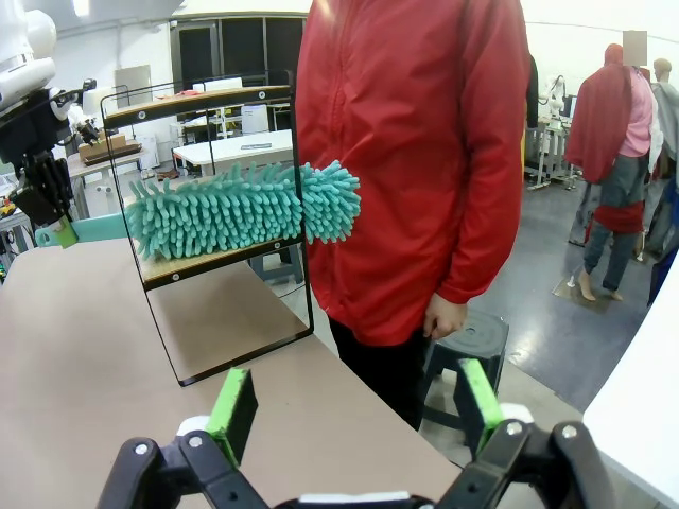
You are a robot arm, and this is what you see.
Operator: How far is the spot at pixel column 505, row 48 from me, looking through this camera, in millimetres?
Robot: 399 mm
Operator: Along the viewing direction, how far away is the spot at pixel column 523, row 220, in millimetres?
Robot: 3210 mm
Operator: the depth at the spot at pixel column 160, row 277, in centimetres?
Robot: 39.8 cm
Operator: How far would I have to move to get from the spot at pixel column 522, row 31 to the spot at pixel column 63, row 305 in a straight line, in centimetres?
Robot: 92.7 cm
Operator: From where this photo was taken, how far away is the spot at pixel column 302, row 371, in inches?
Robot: 19.3 in
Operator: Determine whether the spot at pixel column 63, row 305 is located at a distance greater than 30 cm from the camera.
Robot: yep
